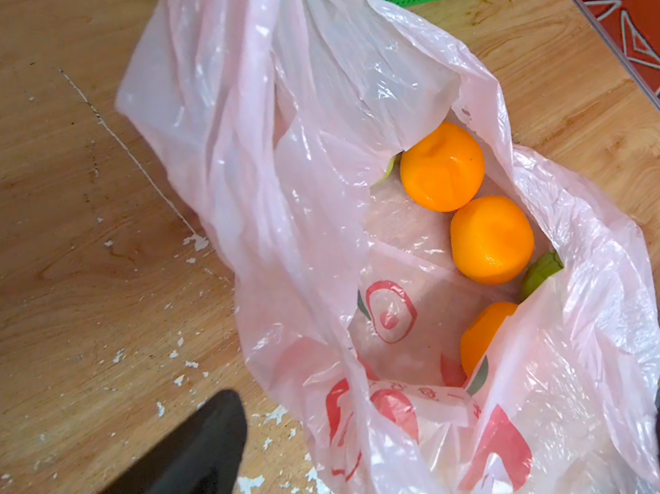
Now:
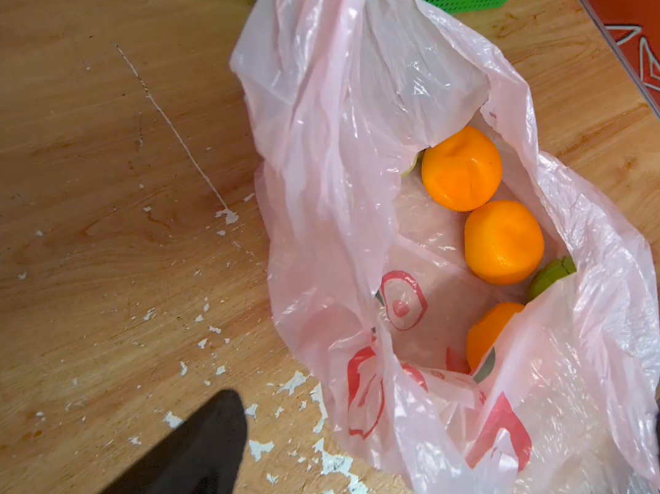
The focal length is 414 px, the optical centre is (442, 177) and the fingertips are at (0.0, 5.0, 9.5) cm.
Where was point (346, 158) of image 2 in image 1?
[298, 186]
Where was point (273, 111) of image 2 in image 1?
[183, 155]
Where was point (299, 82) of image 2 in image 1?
[210, 117]
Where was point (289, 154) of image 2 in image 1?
[214, 198]
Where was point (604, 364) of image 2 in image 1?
[598, 365]
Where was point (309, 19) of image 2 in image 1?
[210, 43]
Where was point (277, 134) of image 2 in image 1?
[194, 178]
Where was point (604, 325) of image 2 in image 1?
[597, 323]
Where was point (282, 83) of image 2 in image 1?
[187, 121]
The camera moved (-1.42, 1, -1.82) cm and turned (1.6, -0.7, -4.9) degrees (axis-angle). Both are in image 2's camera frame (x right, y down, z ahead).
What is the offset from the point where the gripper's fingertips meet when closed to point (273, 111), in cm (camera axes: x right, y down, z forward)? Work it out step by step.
In image 1: (183, 155)
Lens distortion: small
With the camera's turn undone = (183, 155) rotated by (-1.6, 0.7, 4.9) degrees = (193, 145)
Parallax in x = 193 − 273 = -80 px
Pixels from centre = 193 − 442 = -249 px
Depth = (focal length × move right − pixels from centre × move ahead) / parallax = (414 × (-1.42) − (-249) × (-1.82)) / (-80) = (-587.88 − 453.18) / (-80) = -1041.06 / (-80) = 13.0 cm
Right of the camera = (x − centre x) × depth / focal length = (273 − 442) × 13.0 / 414 = -5.3 cm
Down from the camera = (y − centre y) × depth / focal length = (111 − 177) × 13.0 / 414 = -2.1 cm
Offset = (right, down, depth) − fingertips = (-5.3, -2.1, 13.0) − (0.0, 5.0, 9.5) = (-5.3, -7.1, 3.5) cm
Would closing now pinch that exact spot? no
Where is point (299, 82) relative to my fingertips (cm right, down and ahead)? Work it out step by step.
In image 1: (210, 117)
Lens distortion: small
With the camera's turn undone = (210, 117) rotated by (-1.6, 0.7, 4.9) degrees = (223, 110)
Parallax in x = 223 − 299 = -76 px
Pixels from centre = 223 − 442 = -219 px
Depth = (focal length × move right − pixels from centre × move ahead) / parallax = (414 × (-1.42) − (-219) × (-1.82)) / (-76) = (-587.88 − 398.58) / (-76) = -986.46 / (-76) = 13.0 cm
Right of the camera ≈ -4.5 cm
Down from the camera ≈ -2.8 cm
Offset = (right, down, depth) − fingertips = (-4.5, -2.8, 13.0) − (0.0, 5.0, 9.5) = (-4.5, -7.8, 3.5) cm
Would closing now pinch that exact spot? no
